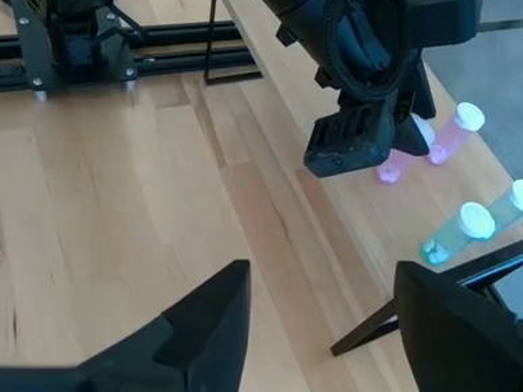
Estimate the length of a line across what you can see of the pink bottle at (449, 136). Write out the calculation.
True size ~ 6.1 cm
Endpoints: (429, 157), (478, 108)
Size in the image = sqrt((478 - 429)**2 + (157 - 108)**2) = 69 px
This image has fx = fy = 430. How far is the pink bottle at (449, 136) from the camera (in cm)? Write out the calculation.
Depth = focal length * true size / size in the image = 430 * 6.1 / 69 = 38.0 cm
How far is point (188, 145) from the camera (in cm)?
54.2
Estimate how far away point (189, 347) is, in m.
0.065
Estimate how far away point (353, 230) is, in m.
0.362
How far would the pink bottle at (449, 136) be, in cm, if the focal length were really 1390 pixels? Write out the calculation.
Depth = focal length * true size / size in the image = 1390 * 6.1 / 69 = 122.9 cm
